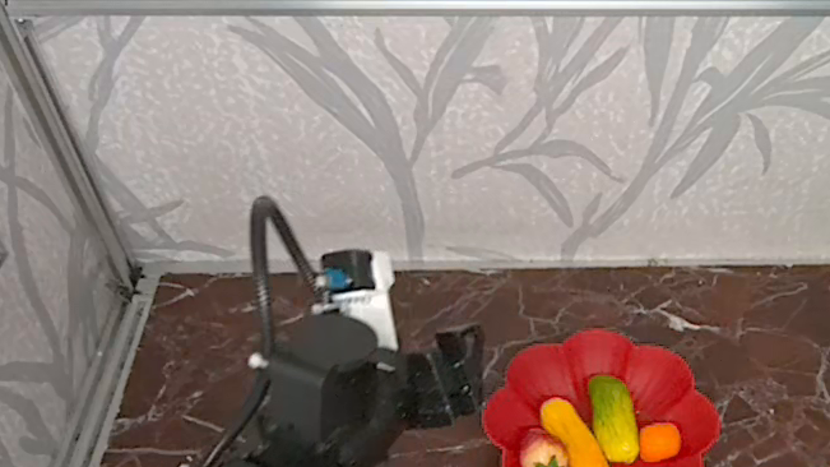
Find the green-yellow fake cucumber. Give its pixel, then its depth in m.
(612, 405), 1.044 m
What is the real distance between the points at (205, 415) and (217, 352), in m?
0.095
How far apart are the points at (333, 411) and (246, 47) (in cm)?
60.5
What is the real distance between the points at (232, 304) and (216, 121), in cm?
23.3
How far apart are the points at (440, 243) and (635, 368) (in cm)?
33.5
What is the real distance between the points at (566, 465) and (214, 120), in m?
0.575
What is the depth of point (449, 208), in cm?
121.2
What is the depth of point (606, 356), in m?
1.112
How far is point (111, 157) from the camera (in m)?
1.133
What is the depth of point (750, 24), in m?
1.024
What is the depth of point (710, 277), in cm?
123.4
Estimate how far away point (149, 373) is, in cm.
113.7
